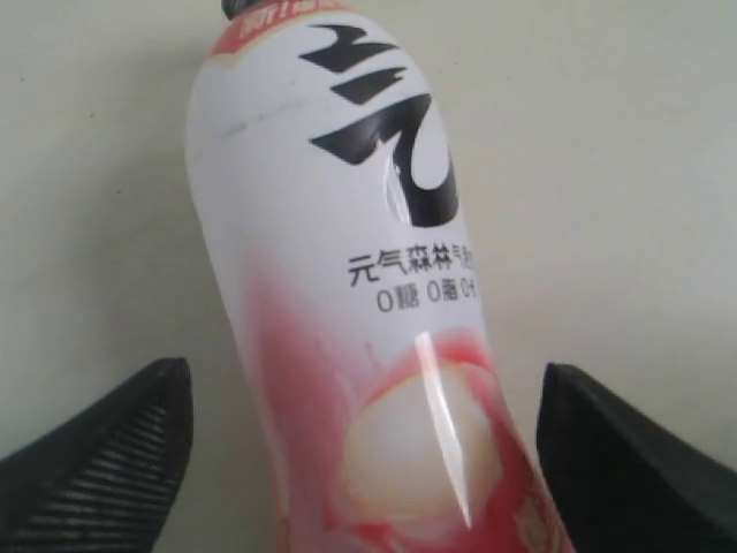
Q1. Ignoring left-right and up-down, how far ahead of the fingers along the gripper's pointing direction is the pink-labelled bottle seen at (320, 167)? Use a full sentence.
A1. Along the tool axis, the pink-labelled bottle seen at (320, 167) sits beyond the tool tip by 11 mm.

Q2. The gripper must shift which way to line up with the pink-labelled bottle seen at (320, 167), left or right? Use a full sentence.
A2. With respect to the fingers, the pink-labelled bottle seen at (320, 167) is located on the left.

